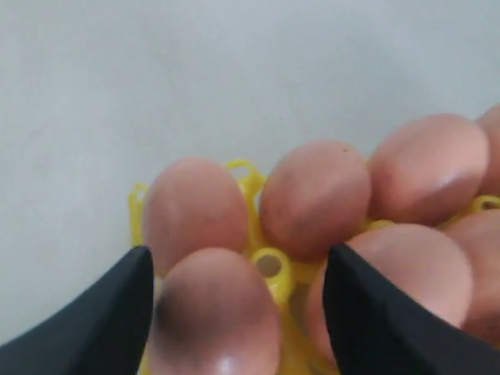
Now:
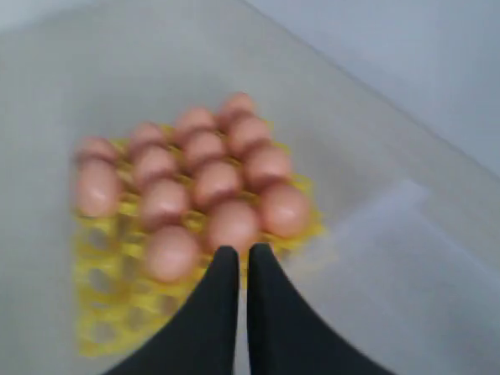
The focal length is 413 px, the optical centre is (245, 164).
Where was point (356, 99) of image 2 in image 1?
out of view
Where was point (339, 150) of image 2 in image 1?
out of view
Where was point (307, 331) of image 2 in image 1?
on the gripper
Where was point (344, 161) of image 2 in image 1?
out of view
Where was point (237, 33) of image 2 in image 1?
out of view
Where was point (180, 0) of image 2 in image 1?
out of view
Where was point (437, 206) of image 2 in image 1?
out of view
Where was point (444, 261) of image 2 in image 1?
out of view
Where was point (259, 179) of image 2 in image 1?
out of view
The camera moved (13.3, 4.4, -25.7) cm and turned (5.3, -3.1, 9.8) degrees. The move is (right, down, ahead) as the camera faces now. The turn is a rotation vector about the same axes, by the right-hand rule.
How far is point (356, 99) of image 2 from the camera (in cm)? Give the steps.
Match in image 1: out of view, so can't triangulate
Estimated depth ≈ 54.0 cm
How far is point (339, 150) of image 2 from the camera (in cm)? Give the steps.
Match in image 1: out of view, so can't triangulate
Estimated depth ≈ 47.2 cm
